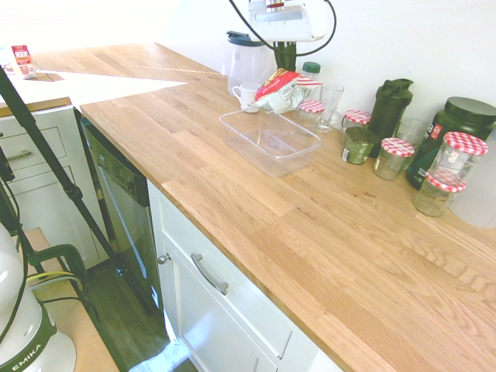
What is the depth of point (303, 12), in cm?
56.1
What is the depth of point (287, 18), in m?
0.61
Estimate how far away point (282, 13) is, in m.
0.61
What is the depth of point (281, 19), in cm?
62.0
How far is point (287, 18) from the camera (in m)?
0.61
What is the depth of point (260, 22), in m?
0.67
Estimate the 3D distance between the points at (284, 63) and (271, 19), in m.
0.09
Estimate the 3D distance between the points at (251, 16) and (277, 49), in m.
0.10
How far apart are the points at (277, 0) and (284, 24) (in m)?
0.05
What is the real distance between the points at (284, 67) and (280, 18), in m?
0.10
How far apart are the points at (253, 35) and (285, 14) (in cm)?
11.3
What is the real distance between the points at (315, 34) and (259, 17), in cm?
16.1
